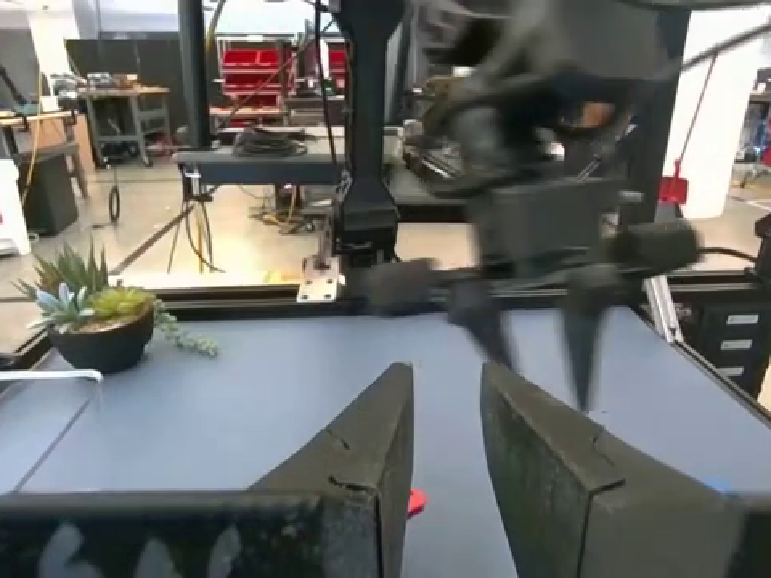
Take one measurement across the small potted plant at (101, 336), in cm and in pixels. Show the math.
Actual size ≈ 9.8 cm
Opposite edges: (76, 367), (139, 290)
Apparent size = √((139 − 76)² + (367 − 290)²) = 99 px
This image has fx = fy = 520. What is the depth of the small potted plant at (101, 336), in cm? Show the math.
Depth = focal length × actual size / apparent size = 520 × 9.8 / 99 = 51.5 cm
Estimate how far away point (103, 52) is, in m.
4.511
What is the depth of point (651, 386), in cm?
52.6
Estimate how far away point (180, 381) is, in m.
0.533
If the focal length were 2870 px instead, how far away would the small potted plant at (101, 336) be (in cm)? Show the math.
Depth = focal length × actual size / apparent size = 2870 × 9.8 / 99 = 284.1 cm
